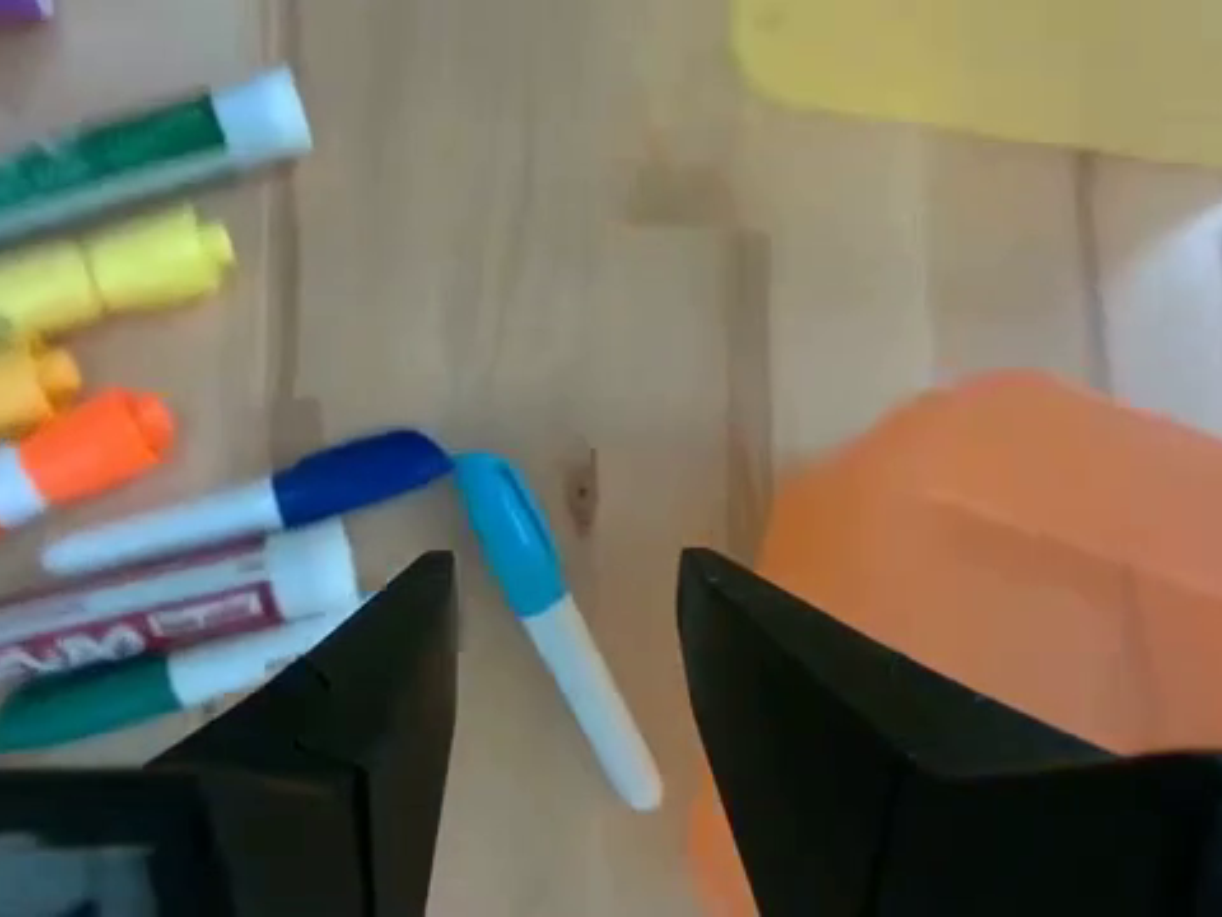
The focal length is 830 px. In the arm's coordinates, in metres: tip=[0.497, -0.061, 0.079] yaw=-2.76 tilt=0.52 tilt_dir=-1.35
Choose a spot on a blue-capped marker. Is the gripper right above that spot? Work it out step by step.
Blue-capped marker: at (505, 518)
Spot straight below the gripper: (525, 593)
Offset right in the picture ≈ -0.005 m
Offset up in the picture ≈ 0.017 m
Picture right, in the arm's axes = (cos(yaw), sin(yaw)) = (cos(-2.76), sin(-2.76)) = (-0.928, -0.372)
Picture up, in the arm's axes = (-sin(yaw), cos(yaw)) = (0.372, -0.928)
Move = offset right * picture right + offset up * picture up = -0.005 * (-0.928, -0.372) + 0.017 * (0.372, -0.928) = (0.011, -0.014) m
Goal = tip + move = (0.497, -0.061) + (0.011, -0.014) = (0.508, -0.075) m
Length of the move = sqrt(0.011^2 + (-0.014)^2) = 0.018 m
Lined up (within 0.02 m)? 0.018 < 0.02, so yes
